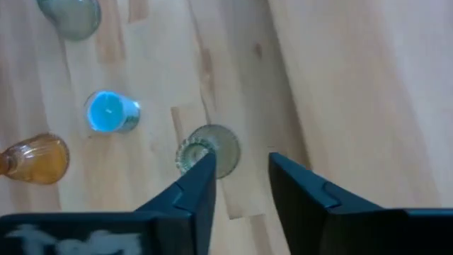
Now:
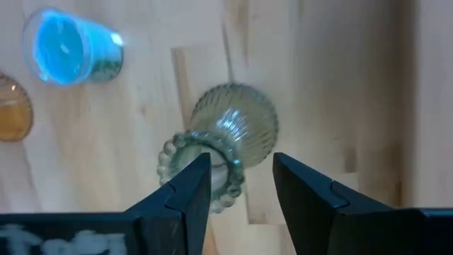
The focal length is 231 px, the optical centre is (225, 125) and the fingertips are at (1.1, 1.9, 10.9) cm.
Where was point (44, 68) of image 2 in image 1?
[94, 123]
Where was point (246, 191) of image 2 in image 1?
[225, 194]
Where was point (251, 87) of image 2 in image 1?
[221, 126]
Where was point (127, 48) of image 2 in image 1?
[142, 109]
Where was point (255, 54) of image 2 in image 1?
[221, 107]
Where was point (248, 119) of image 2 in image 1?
[222, 142]
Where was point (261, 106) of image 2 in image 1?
[228, 135]
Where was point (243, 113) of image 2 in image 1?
[219, 138]
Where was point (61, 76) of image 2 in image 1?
[106, 126]
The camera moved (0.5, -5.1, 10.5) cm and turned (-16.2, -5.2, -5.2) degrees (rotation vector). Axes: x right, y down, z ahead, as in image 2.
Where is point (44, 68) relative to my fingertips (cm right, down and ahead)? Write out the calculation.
Match in image 1: (94, 123)
Lens distortion: small
With the camera's turn undone = (94, 123) rotated by (16.2, 5.2, 5.2) degrees = (118, 46)
Shift in x = 118 − 44 = 74 px
Pixels from centre = 118 − 225 = -107 px
Depth = (focal length × move right − pixels from centre × move ahead) / shift = (231 × 0.5 − (-107) × 10.5) / 74 = (115.5 − (-1123.5)) / 74 = 1239 / 74 = 16.7 cm
Right of the camera ≈ -13.3 cm
Down from the camera ≈ -4.2 cm
From the fingertips = (right, down, depth) − fingertips = (-13.3, -4.2, 16.7) − (1.1, 1.9, 10.9) = (-14.4, -6.1, 5.8) cm
Between the fingers? no
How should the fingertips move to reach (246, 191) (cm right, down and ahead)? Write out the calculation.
Match in image 1: (225, 194)
Lens distortion: small
With the camera's turn undone = (225, 194) rotated by (16.2, 5.2, 5.2) degrees = (243, 128)
Shift in y = 128 − 191 = -63 px
Pixels from centre = 128 − 125 = 3 px
Depth = (focal length × move down − pixels from centre × move ahead) / shift = (231 × (-5.1) − 3 × 10.5) / (-63) = (-1178.1 − 31.5) / (-63) = -1209.6 / (-63) = 19.2 cm
Right of the camera = (x − centre x) × depth / focal length = (246 − 225) × 19.2 / 231 = 1.7 cm
Down from the camera = (y − centre y) × depth / focal length = (191 − 125) × 19.2 / 231 = 5.5 cm
From the fingertips = (right, down, depth) − fingertips = (1.7, 5.5, 19.2) − (1.1, 1.9, 10.9) = (0.6, 3.6, 8.3) cm
Between the fingers? no
